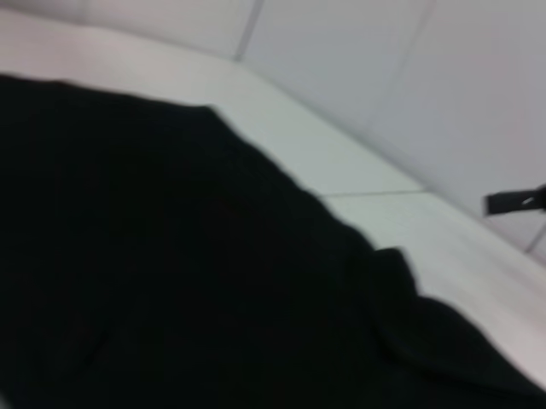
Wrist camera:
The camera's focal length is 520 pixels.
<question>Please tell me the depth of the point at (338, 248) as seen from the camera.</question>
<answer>56.1 centimetres</answer>
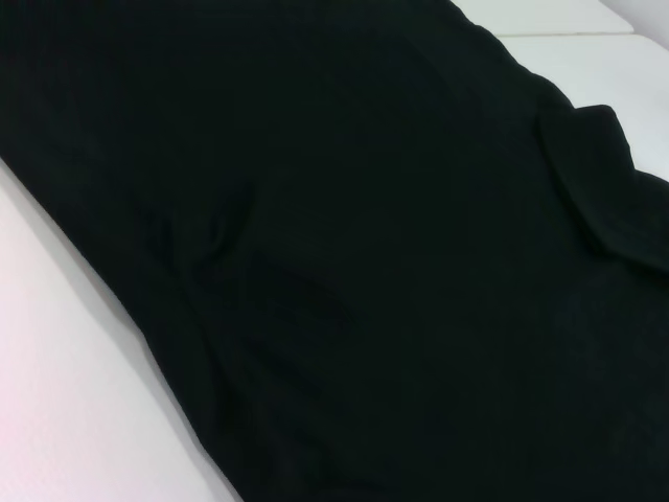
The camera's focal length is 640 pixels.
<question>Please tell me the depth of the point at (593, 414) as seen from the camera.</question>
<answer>31.4 centimetres</answer>
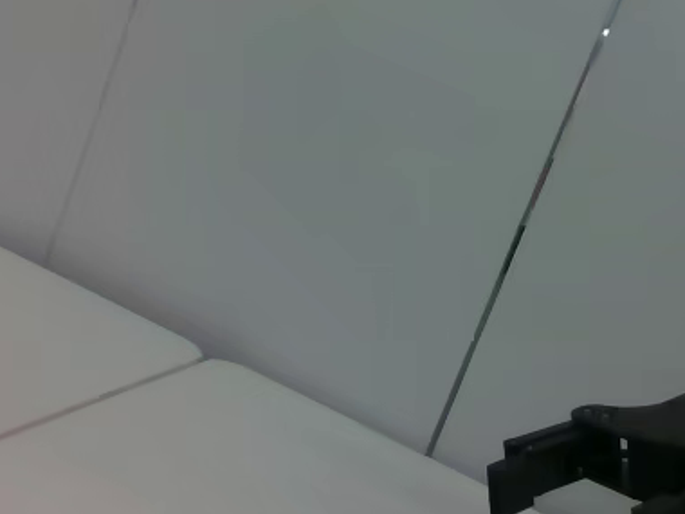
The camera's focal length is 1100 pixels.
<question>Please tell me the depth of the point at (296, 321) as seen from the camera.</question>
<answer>88.5 centimetres</answer>
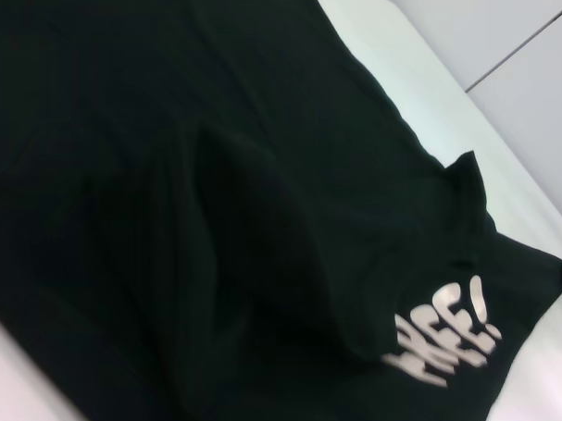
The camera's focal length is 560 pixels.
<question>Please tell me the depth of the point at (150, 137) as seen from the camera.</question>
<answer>31.6 centimetres</answer>
